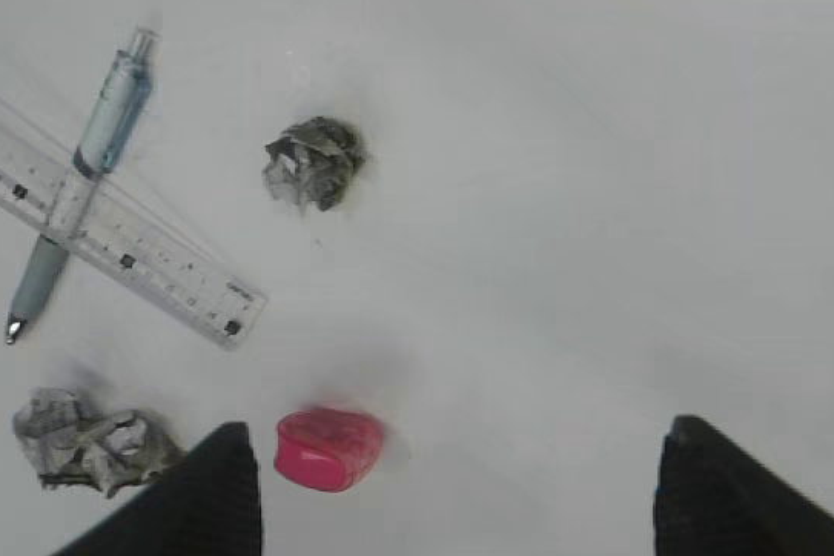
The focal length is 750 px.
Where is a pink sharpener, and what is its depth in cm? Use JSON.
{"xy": [330, 449], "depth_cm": 28.7}
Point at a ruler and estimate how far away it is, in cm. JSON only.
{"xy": [151, 257], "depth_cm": 31.5}
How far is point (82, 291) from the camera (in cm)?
32.9
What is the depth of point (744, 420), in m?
0.29
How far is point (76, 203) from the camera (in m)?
0.31
